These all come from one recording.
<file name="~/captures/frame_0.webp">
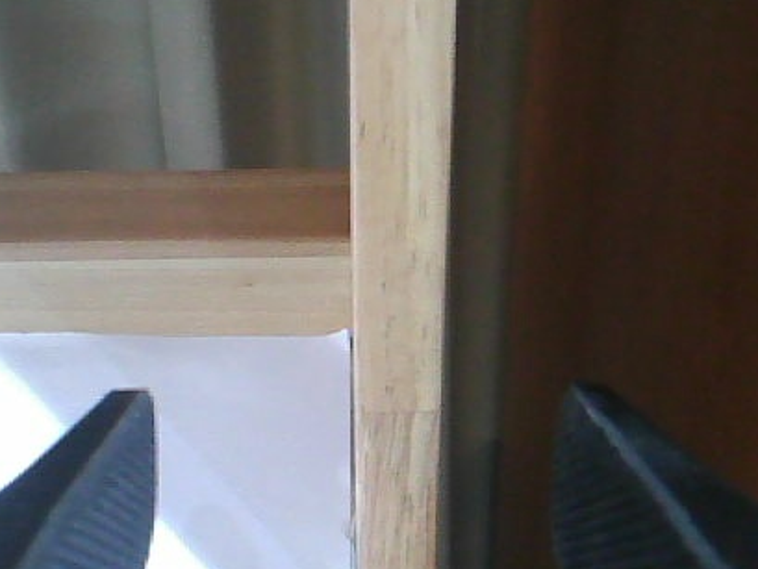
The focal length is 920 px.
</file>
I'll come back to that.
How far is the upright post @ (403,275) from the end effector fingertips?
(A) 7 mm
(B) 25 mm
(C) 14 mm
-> B
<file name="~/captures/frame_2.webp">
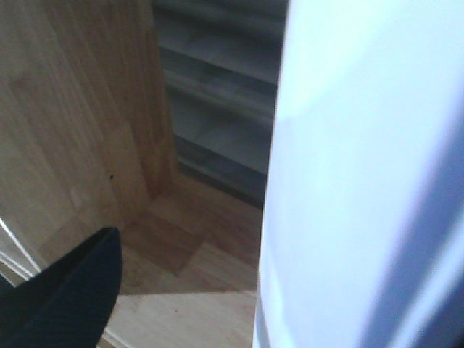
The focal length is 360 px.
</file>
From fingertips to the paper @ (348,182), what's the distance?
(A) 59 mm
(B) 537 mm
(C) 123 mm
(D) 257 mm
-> A
